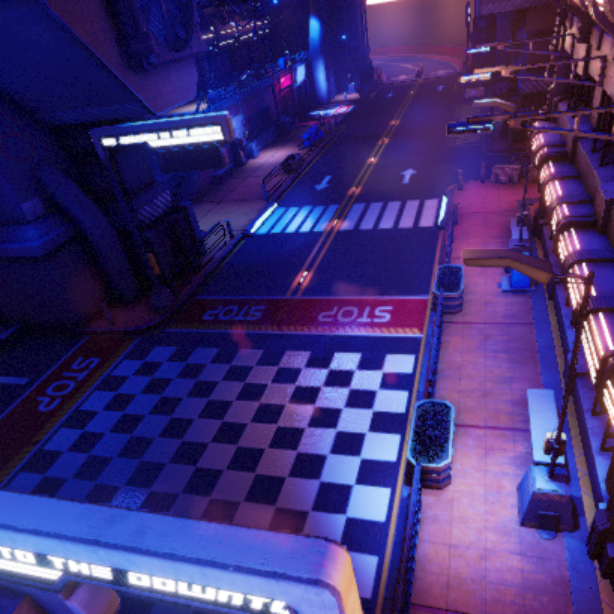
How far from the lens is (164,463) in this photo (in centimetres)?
1353

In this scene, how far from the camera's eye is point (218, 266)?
971 inches

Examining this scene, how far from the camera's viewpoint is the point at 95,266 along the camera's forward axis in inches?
860

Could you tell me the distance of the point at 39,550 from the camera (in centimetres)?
310

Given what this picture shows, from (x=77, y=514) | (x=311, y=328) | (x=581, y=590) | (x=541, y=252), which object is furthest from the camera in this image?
(x=541, y=252)

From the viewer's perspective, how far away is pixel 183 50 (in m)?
19.0

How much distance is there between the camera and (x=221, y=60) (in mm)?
51610

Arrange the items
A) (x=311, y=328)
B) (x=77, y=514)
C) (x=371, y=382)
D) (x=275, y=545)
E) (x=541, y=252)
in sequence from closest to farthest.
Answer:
1. (x=275, y=545)
2. (x=77, y=514)
3. (x=371, y=382)
4. (x=311, y=328)
5. (x=541, y=252)

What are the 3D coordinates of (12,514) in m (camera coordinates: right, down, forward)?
(-1.95, 1.39, 3.14)

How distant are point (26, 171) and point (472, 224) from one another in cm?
1909

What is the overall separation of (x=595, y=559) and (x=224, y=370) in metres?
12.1

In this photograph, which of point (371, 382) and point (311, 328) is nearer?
point (371, 382)

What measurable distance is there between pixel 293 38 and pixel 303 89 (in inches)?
309

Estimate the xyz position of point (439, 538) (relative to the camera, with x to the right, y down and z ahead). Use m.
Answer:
(2.88, 5.04, 9.84)

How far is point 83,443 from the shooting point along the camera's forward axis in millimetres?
14875

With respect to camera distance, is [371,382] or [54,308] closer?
[371,382]

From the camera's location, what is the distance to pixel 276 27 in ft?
198

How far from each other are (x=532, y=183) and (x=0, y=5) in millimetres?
23956

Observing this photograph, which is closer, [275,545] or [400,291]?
[275,545]

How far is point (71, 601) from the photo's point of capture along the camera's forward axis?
359 cm

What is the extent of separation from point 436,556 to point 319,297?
12243 millimetres

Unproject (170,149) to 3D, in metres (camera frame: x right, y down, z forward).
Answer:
(-4.62, -5.27, 17.32)

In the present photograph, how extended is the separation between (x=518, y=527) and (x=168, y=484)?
888 cm
